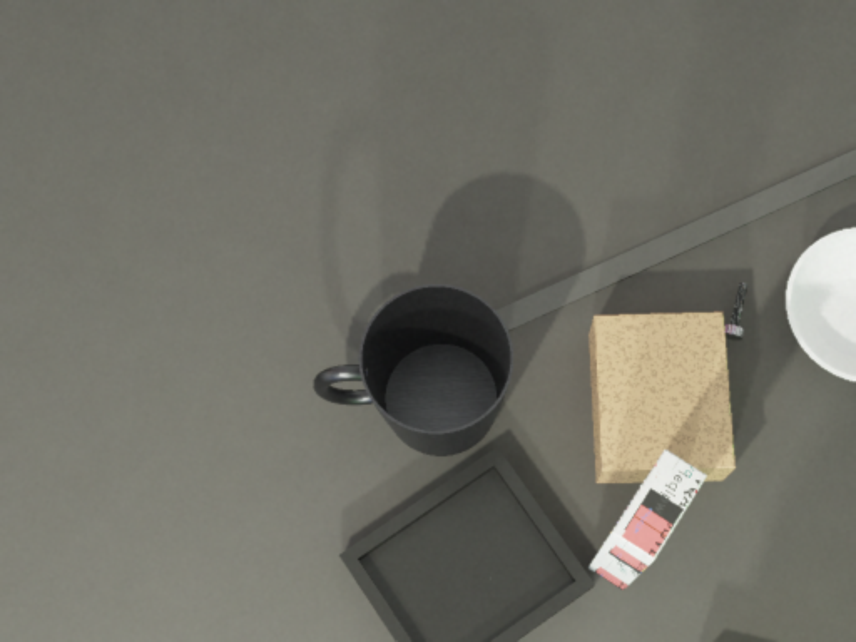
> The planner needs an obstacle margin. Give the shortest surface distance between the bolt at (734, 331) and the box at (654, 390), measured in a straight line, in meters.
0.005 metres
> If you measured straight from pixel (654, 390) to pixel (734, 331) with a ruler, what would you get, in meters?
0.083 metres
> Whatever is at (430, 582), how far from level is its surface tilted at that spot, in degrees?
0°
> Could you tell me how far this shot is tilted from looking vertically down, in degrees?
16°
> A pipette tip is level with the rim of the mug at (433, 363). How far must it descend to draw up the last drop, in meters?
0.106 metres
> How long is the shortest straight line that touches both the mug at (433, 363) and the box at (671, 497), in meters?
0.095 metres
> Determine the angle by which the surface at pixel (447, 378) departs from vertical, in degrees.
90°
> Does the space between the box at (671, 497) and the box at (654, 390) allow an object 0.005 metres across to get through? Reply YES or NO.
YES
